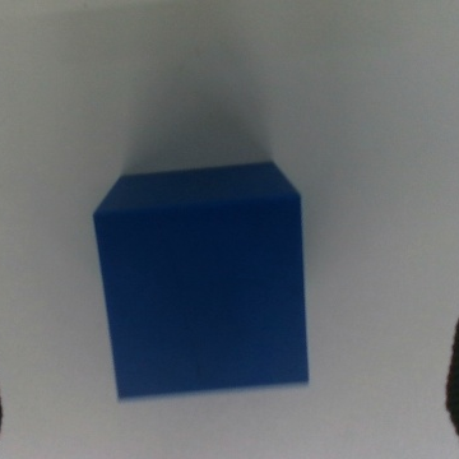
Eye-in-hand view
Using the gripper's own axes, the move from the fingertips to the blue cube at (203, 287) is 0.1 in left, 0.2 in up and 1.0 in forward.
